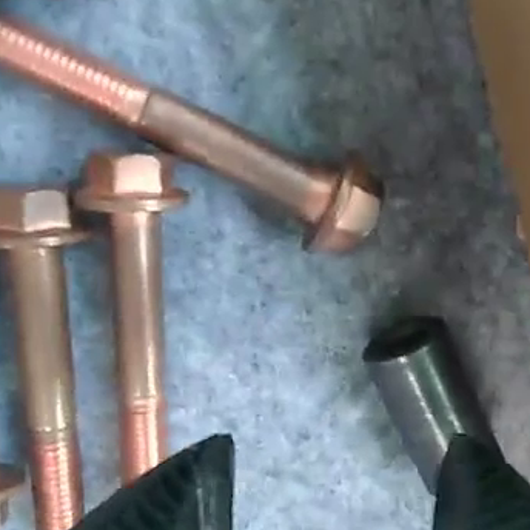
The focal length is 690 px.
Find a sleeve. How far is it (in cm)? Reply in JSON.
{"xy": [418, 390], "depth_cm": 14.2}
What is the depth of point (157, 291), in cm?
13.2
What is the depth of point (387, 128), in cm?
13.8
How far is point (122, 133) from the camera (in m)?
0.128
